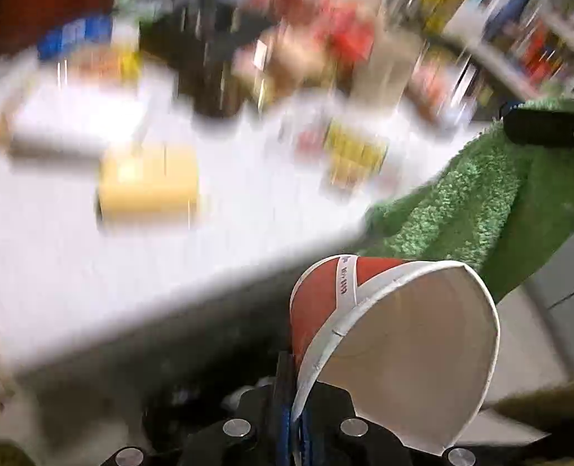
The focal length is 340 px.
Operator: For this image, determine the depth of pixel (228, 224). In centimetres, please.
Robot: I'd say 20.7 centimetres.
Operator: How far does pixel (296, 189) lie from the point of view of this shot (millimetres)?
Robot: About 237 millimetres.
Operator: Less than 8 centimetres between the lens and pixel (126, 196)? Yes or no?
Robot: No
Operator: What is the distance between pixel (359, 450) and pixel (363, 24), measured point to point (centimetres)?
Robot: Just about 41.2 centimetres.
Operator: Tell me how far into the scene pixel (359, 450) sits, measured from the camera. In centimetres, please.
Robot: 6.4 centimetres or so.
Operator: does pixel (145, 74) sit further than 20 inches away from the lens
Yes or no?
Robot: No
